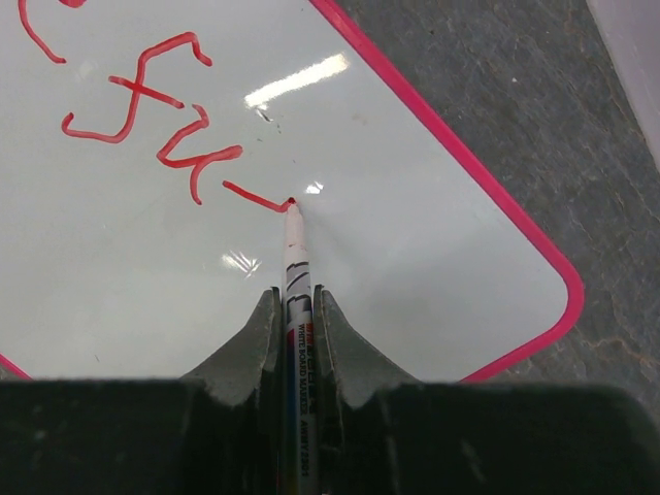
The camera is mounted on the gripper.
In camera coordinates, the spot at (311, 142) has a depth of 6.8 inches.
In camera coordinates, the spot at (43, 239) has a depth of 8.6 inches.
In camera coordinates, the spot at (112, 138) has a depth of 7.3 inches.
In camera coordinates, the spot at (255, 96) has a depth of 6.6 inches.
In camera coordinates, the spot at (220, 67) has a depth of 6.5 inches.
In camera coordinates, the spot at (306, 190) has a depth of 7.2 inches.
